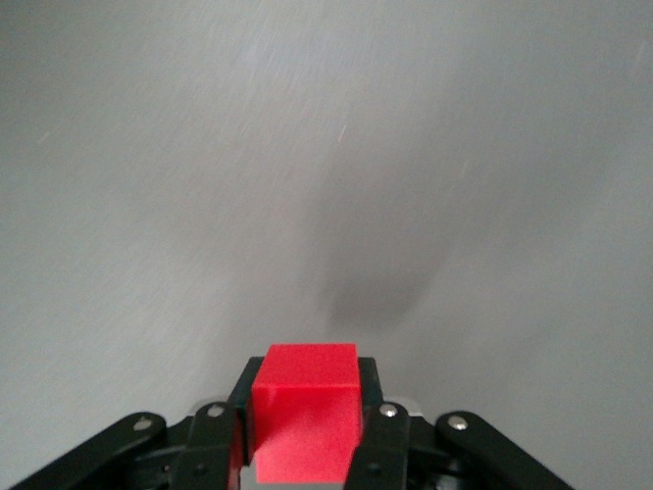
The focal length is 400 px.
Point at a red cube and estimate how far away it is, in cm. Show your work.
Location: (307, 405)
Edges: (254, 413), (361, 413)
Span in pixels = 361 - 254 = 107 px
Physical span ≈ 3.3 cm
Distance = focal length * physical span / span in pixels = 400 * 3.3 / 107 = 12.3 cm
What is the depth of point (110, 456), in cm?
9.6
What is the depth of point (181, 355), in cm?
20.7
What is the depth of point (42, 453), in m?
0.209
